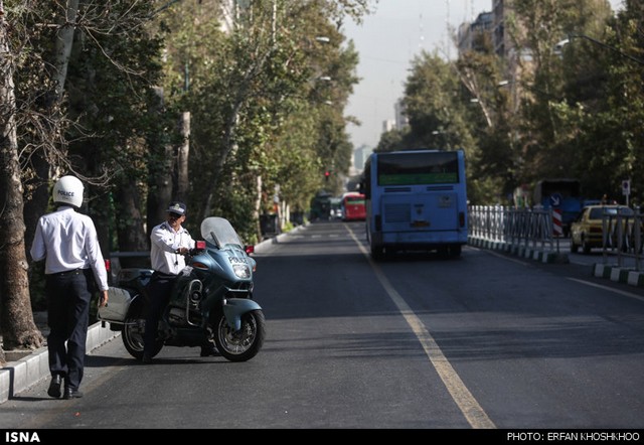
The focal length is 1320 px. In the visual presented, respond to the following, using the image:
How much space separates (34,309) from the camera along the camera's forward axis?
19750 mm

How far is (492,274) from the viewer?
27.3m

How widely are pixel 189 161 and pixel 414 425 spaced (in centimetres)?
3200

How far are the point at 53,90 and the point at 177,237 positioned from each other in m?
4.39

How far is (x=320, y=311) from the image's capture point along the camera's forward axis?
18.9m

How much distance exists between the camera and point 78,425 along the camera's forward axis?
357 inches

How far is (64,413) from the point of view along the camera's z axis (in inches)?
383

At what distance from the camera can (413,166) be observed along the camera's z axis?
35.2m

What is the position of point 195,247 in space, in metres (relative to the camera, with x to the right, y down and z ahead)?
(-1.22, 0.24, 12.70)

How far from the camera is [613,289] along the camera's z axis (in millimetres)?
21766

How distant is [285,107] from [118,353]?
30.7 meters

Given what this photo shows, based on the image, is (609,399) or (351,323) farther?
(351,323)

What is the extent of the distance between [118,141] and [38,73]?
5262 millimetres

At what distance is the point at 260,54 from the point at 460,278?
638 inches

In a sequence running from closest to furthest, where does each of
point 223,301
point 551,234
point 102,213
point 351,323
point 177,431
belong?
point 177,431
point 223,301
point 351,323
point 102,213
point 551,234

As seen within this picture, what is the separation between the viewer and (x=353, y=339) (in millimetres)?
14594

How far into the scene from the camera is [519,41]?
77500 millimetres

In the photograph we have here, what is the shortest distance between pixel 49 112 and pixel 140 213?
13106 mm

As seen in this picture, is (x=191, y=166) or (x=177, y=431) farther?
(x=191, y=166)

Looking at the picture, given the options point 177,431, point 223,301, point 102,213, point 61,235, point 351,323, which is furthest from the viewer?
point 102,213

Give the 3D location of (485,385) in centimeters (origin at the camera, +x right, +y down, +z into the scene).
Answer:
(130, 129, 1052)

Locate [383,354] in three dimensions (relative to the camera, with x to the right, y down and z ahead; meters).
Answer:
(0.61, 1.30, 12.93)

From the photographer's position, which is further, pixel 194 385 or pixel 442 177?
pixel 442 177
